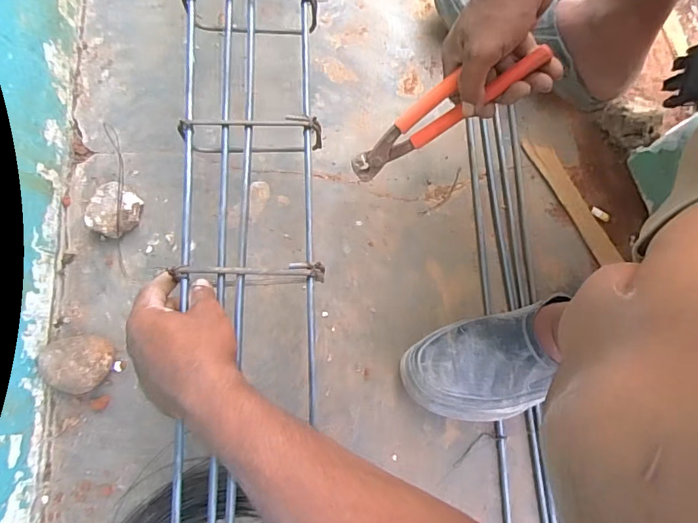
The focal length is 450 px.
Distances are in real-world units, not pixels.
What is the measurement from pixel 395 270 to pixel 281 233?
0.510 ft

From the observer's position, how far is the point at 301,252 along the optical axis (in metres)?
0.587

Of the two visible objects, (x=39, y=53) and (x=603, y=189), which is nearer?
(x=39, y=53)

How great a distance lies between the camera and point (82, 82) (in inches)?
23.91

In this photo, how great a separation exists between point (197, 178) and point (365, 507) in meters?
0.463

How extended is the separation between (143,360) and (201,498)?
0.241 m

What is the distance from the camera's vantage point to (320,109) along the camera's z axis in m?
0.615

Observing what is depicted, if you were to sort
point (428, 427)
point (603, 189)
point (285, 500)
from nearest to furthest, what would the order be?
point (285, 500), point (428, 427), point (603, 189)

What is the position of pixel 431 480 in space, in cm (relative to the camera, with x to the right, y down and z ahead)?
(9.8, 26.0, 53.8)

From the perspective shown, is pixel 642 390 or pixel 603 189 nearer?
pixel 642 390

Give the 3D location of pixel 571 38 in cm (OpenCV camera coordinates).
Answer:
(26.8, -26.9, 54.6)

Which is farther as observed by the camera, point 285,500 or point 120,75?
point 120,75

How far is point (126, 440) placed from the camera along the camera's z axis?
0.541 m

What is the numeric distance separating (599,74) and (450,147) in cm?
19.7

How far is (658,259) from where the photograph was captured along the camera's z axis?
0.605 feet

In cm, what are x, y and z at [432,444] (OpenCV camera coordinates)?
(10.2, 22.3, 55.2)

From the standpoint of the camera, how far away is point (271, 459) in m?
0.295

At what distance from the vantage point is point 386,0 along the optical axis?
649 mm

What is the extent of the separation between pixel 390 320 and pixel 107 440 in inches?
14.54

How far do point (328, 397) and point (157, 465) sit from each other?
0.216m

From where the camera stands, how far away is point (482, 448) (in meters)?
0.549

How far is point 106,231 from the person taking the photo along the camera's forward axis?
1.816 ft

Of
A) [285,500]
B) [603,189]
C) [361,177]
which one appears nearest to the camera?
[285,500]
